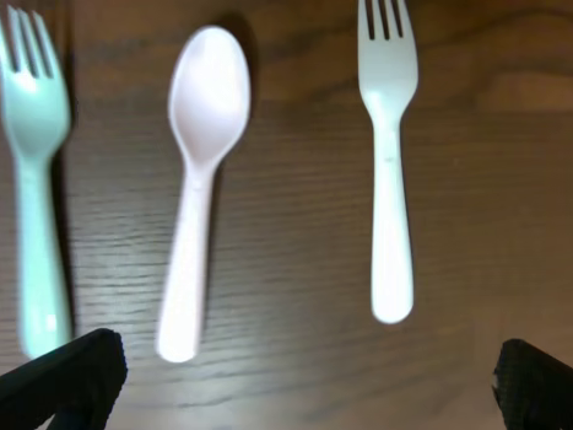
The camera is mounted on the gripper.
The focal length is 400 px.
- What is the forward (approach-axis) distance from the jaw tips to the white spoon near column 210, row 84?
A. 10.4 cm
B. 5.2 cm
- A.
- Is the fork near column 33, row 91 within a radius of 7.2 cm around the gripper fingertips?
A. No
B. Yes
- A.
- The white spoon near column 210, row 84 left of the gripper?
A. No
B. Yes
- B.
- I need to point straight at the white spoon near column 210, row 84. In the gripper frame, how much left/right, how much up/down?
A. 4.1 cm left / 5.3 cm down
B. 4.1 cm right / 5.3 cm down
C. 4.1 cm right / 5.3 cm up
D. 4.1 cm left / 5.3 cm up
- D.
